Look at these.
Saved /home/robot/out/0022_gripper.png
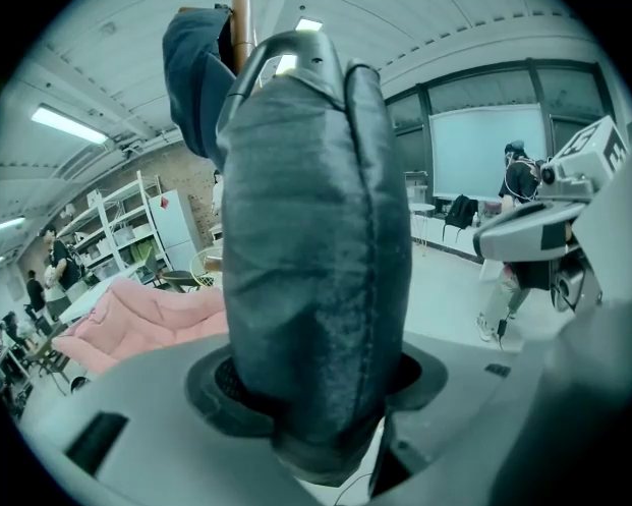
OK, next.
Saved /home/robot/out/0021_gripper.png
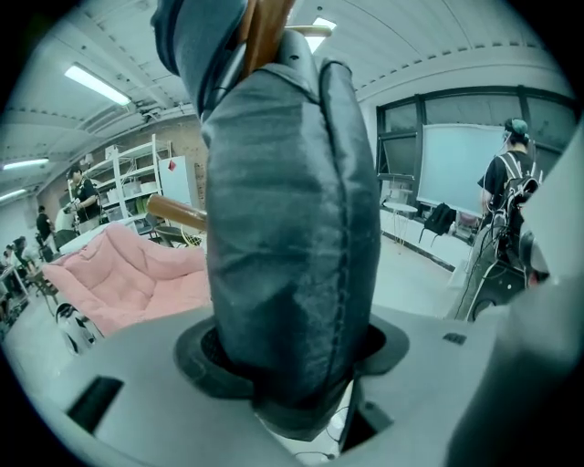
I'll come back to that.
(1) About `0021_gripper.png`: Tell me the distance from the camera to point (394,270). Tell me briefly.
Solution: About 1.35 meters from the camera.
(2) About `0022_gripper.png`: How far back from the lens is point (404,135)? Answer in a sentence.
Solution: Point (404,135) sits about 1.97 meters away.
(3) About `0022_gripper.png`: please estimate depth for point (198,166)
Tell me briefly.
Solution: 2.09 meters or so.
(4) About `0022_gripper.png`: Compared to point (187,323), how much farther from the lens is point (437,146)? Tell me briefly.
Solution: Something like 0.94 meters.
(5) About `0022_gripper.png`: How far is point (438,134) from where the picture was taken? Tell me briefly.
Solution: Close to 1.52 meters.
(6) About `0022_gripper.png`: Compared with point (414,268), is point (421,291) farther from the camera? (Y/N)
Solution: N
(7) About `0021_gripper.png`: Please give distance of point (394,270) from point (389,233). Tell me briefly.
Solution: Close to 0.99 meters.
